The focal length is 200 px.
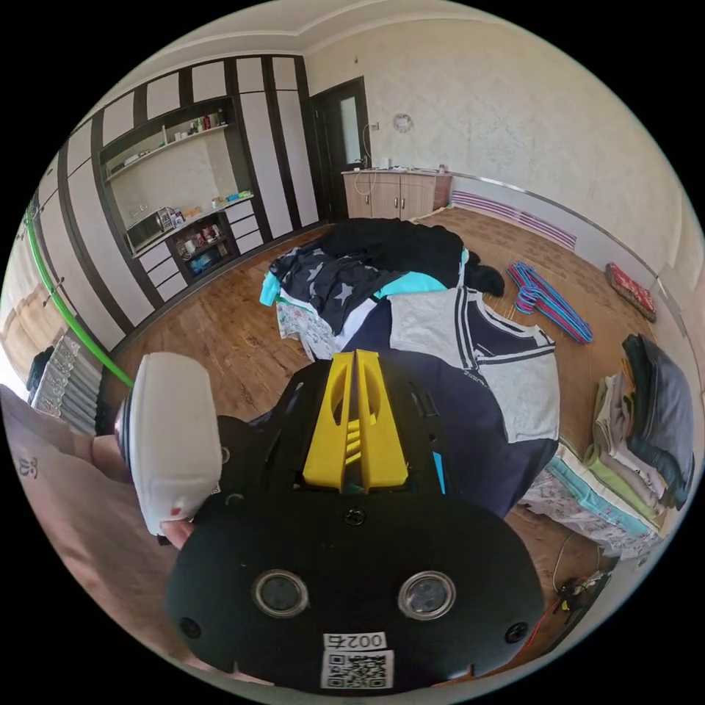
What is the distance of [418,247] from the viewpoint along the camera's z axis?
96.3 centimetres

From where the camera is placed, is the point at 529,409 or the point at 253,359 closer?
the point at 529,409

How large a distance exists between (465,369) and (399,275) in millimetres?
477

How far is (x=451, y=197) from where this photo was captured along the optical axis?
7.738 ft

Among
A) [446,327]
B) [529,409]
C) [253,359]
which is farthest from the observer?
[253,359]

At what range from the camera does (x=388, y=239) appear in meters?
1.069

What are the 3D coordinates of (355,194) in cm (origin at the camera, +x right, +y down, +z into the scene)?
(2.3, -268.0, 280.8)

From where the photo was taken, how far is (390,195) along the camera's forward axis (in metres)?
2.497

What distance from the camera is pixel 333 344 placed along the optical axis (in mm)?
1049

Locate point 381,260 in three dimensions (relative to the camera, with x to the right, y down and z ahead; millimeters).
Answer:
(130, -459, 918)

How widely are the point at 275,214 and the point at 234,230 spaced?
0.912 metres

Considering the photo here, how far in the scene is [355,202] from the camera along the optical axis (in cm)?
292.4

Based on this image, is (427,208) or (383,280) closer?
(383,280)

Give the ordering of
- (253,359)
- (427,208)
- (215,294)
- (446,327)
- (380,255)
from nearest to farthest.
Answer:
(446,327) → (380,255) → (253,359) → (427,208) → (215,294)

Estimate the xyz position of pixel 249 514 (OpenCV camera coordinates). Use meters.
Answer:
(-0.029, 0.044, 0.042)

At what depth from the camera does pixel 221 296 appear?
2803 millimetres

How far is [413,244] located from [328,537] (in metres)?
1.203

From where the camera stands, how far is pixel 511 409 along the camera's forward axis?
0.518 meters

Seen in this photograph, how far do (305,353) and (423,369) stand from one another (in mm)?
1398

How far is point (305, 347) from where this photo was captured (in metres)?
1.660

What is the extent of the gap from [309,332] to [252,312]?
1598 mm

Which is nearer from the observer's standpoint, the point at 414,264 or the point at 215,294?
the point at 414,264

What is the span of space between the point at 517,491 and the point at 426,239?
47.57 inches
